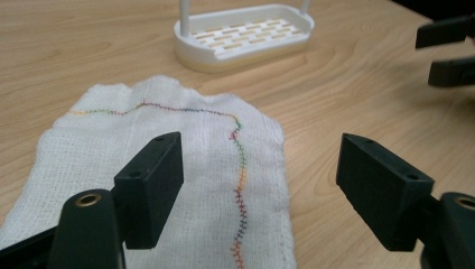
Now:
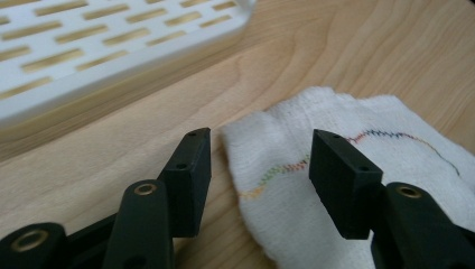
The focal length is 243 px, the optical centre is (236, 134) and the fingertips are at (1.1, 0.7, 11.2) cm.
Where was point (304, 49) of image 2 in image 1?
[340, 54]
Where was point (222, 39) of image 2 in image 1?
[296, 44]
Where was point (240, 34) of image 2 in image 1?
[304, 43]
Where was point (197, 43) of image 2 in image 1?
[279, 45]
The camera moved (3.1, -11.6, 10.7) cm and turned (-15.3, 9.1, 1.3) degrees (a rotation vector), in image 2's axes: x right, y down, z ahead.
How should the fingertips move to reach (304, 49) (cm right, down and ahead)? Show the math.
In image 1: (340, 54)
Lens distortion: small
Corrected for the turn = (340, 54) rotated by (15.3, -9.1, -1.3) degrees = (305, -22)
Shift in y = -22 - 49 = -71 px
Pixels from centre = -22 - 134 = -156 px
Depth = (focal length * move down - pixels from centre * move ahead) / shift = (243 * (-11.6) - (-156) * 10.7) / (-71) = (-2818.8 - (-1669.2)) / (-71) = -1149.6 / (-71) = 16.2 cm
Right of the camera = (x - centre x) * depth / focal length = (304 - 236) * 16.2 / 243 = 4.5 cm
Down from the camera = (y - centre y) * depth / focal length = (49 - 134) * 16.2 / 243 = -5.7 cm
Offset = (right, down, depth) - fingertips = (4.5, -5.7, 16.2) - (1.1, 0.7, 11.2) = (3.4, -6.4, 5.0) cm
Would the fingertips close on that exact spot? no
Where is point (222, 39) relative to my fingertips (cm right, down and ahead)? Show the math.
In image 1: (296, 44)
Lens distortion: small
Corrected for the turn = (296, 44) rotated by (15.3, -9.1, -1.3) degrees = (259, -37)
Shift in y = -37 - 39 = -76 px
Pixels from centre = -37 - 134 = -171 px
Depth = (focal length * move down - pixels from centre * move ahead) / shift = (243 * (-11.6) - (-171) * 10.7) / (-76) = (-2818.8 - (-1829.7)) / (-76) = -989.1 / (-76) = 13.0 cm
Right of the camera = (x - centre x) * depth / focal length = (222 - 236) * 13.0 / 243 = -0.7 cm
Down from the camera = (y - centre y) * depth / focal length = (39 - 134) * 13.0 / 243 = -5.1 cm
Offset = (right, down, depth) - fingertips = (-0.7, -5.1, 13.0) - (1.1, 0.7, 11.2) = (-1.8, -5.8, 1.8) cm
Would the fingertips close on that exact spot? no
